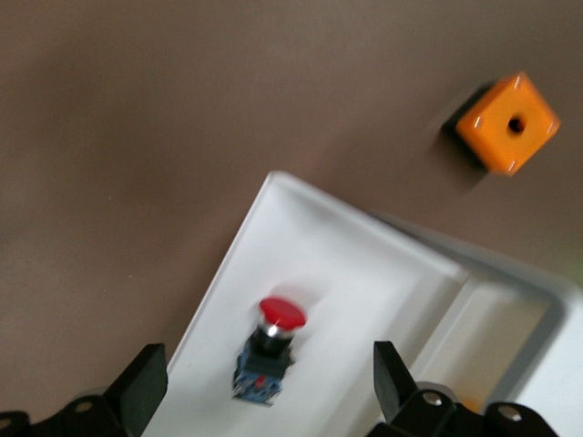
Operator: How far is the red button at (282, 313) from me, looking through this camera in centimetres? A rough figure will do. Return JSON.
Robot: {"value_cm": 27}
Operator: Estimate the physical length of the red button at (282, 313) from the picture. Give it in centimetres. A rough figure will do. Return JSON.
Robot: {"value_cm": 4}
